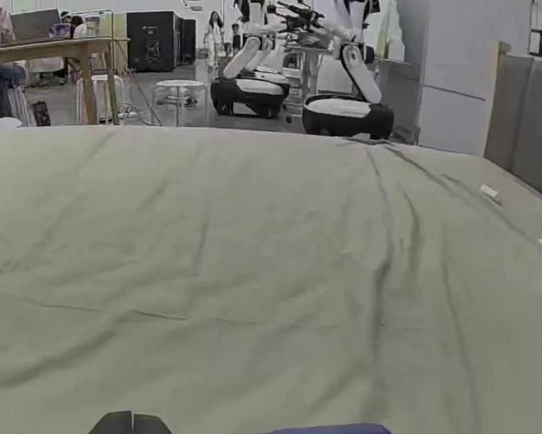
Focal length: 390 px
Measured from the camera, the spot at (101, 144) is 0.85 m away.
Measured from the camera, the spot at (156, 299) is 0.36 m away.
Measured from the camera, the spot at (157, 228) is 0.49 m away.
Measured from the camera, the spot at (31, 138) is 0.87 m away.
